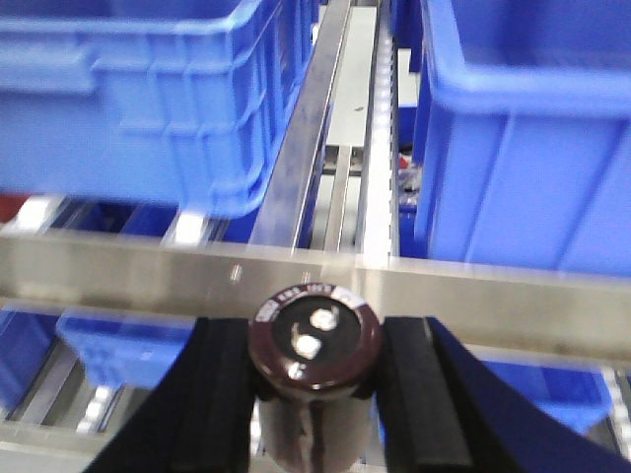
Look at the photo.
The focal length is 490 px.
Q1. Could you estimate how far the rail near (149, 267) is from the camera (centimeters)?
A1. Around 42.0 cm

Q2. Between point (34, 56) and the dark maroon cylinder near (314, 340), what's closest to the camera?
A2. The dark maroon cylinder near (314, 340)

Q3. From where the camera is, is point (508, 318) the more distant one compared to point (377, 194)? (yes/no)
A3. No

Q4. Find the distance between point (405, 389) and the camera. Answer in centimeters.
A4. Around 8.5 cm

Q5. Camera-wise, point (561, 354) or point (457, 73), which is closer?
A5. Point (457, 73)

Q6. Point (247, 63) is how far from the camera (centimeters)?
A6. Around 38.1 cm

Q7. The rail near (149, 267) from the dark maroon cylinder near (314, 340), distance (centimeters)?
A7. Around 35.3 cm

